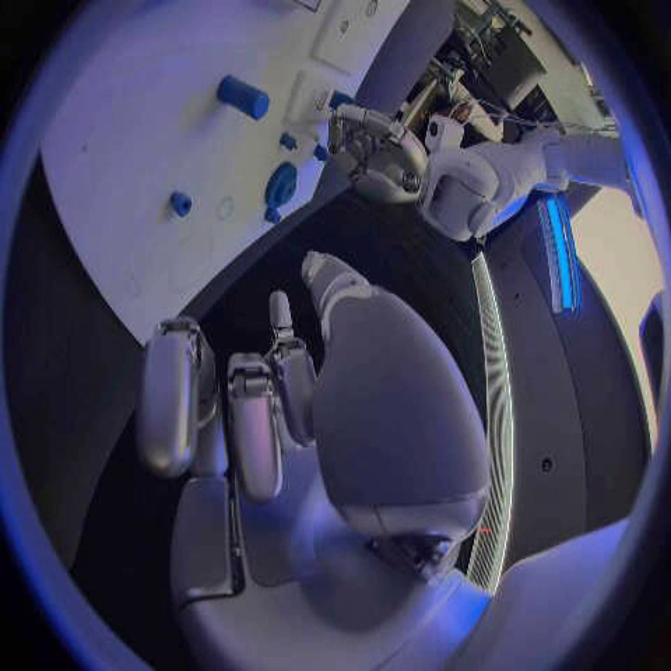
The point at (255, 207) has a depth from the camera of 8.9 in.
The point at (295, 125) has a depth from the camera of 6.8 in.
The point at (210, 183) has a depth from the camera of 5.1 in.
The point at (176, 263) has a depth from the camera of 5.8 in.
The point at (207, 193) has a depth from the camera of 5.3 in.
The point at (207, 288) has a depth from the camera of 9.8 in.
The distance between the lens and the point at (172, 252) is 5.3 in.
